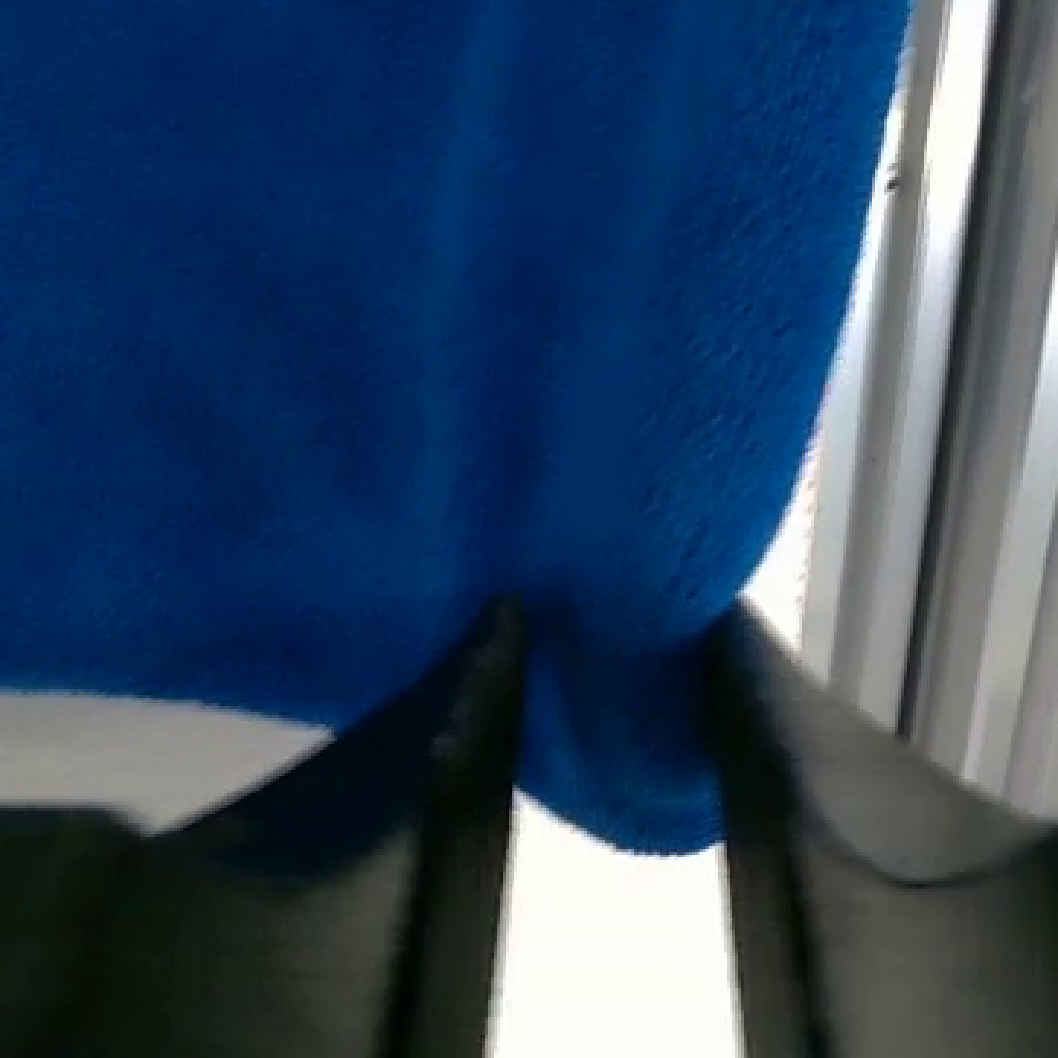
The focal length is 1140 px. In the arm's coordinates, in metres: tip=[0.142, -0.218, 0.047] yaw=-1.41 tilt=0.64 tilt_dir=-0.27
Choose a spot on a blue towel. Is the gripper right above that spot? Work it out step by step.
Blue towel: pixel (277, 216)
Spot straight below the gripper: (609, 603)
Error right in the picture: about -0.037 m
Error up in the picture: about 0.049 m
Picture right, in the arm's axes = (cos(yaw), sin(yaw)) = (cos(-1.41), sin(-1.41)) = (0.160, -0.987)
Picture up, in the arm's axes = (-sin(yaw), cos(yaw)) = (0.987, 0.160)
Move = error right * picture right + error up * picture up = -0.037 * (0.160, -0.987) + 0.049 * (0.987, 0.160) = (0.042, 0.044) m
Goal = tip + move = (0.142, -0.218) + (0.042, 0.044) = (0.184, -0.174) m
Length of the move = sqrt(0.042^2 + 0.044^2) = 0.061 m
Lined up (within 0.02 m)? 0.061 >= 0.02, so no
